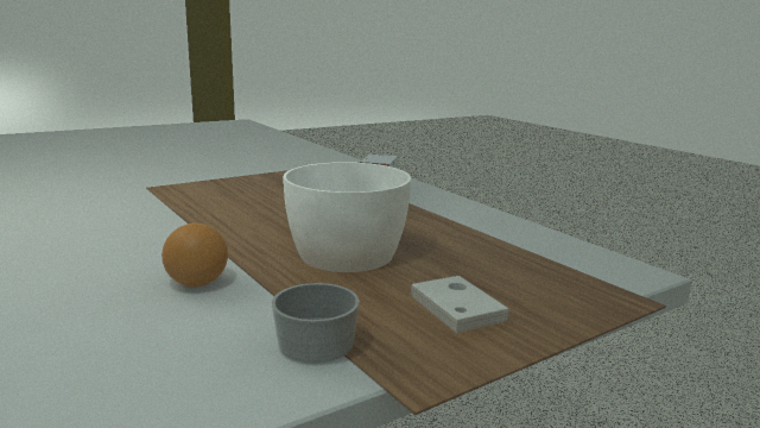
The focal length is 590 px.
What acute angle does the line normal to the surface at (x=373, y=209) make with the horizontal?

around 3°

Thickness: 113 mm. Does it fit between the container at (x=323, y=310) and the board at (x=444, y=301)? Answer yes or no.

no

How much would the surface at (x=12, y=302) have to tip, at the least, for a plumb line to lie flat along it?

around 90°

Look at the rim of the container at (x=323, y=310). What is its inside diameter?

around 58 mm

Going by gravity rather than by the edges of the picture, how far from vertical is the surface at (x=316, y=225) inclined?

around 8°

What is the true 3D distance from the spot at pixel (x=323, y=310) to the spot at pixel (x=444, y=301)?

around 100 mm

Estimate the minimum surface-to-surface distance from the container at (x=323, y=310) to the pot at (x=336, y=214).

around 92 mm

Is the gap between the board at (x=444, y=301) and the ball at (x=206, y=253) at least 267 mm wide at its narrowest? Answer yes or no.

no

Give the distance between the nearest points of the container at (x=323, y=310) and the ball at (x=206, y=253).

around 98 mm

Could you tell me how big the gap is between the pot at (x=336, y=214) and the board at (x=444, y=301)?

around 61 mm

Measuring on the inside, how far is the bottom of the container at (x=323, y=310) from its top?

around 27 mm

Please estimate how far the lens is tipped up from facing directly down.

around 73°

